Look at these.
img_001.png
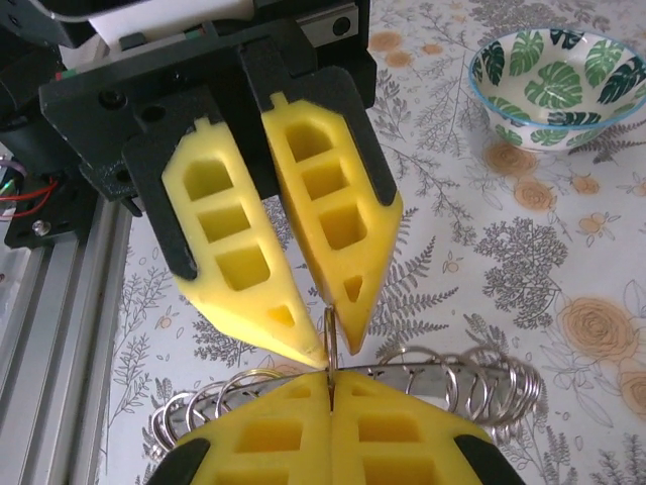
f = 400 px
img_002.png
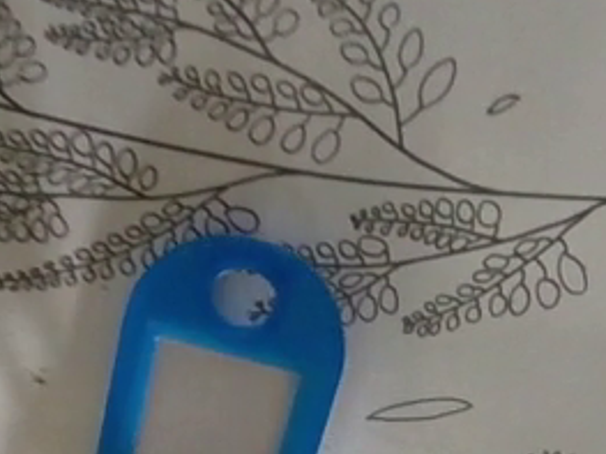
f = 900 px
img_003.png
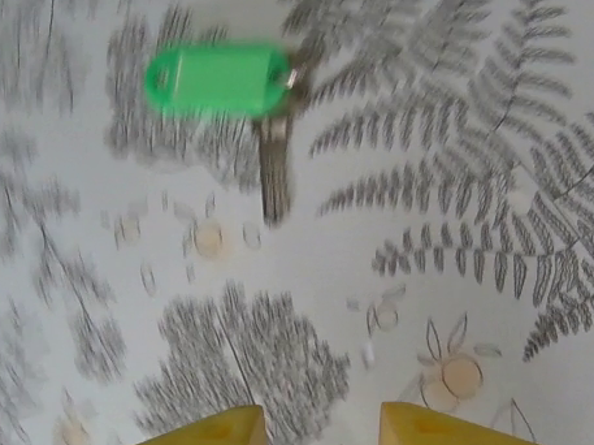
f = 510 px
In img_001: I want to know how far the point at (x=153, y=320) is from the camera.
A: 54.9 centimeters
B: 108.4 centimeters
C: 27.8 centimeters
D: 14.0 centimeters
C

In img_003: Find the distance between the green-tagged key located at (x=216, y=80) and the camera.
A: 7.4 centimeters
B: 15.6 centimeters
B

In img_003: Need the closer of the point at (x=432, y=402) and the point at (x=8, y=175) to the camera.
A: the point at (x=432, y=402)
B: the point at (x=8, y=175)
A

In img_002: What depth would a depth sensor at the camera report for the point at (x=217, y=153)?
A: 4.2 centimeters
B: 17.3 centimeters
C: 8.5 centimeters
C

